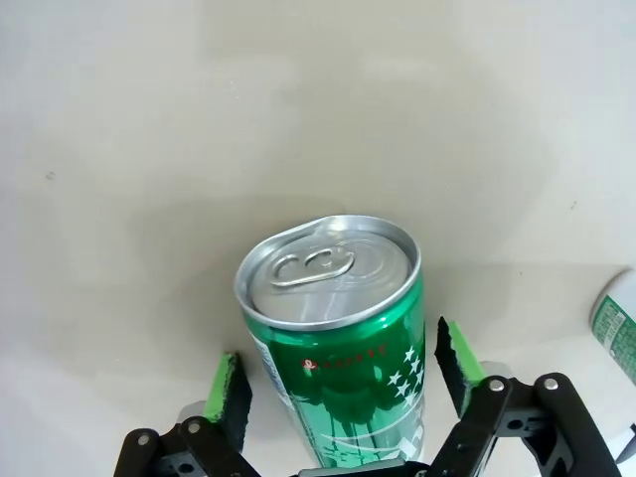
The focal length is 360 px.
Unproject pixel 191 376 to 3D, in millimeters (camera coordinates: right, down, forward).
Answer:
(-58, 59, 149)

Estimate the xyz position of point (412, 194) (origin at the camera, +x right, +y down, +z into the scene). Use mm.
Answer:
(32, -17, 119)

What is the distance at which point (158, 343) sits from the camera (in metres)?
0.14

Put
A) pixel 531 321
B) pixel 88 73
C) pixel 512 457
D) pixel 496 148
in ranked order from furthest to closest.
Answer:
pixel 512 457 → pixel 531 321 → pixel 496 148 → pixel 88 73

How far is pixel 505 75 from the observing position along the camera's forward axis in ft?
0.33

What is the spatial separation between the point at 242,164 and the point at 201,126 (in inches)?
0.69

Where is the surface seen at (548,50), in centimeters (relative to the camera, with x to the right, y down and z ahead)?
(8.2, -7.0, 9.7)

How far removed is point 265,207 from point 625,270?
205 millimetres

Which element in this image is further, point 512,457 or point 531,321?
point 512,457

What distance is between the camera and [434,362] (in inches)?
6.46

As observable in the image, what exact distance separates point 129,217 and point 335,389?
0.09 m

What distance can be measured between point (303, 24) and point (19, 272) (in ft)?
0.47

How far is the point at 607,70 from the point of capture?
0.10 meters

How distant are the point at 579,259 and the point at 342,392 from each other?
5.30 inches

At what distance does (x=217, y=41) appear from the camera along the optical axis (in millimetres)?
88

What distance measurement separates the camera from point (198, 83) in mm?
93

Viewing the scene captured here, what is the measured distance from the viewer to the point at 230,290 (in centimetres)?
12.9

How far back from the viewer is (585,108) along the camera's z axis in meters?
0.11

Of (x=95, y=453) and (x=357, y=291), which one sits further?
(x=95, y=453)

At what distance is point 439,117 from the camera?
10.7cm

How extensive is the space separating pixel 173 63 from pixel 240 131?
1.16 inches

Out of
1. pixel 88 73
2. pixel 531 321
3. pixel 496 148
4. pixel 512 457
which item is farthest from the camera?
pixel 512 457

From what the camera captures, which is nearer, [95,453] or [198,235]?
[198,235]
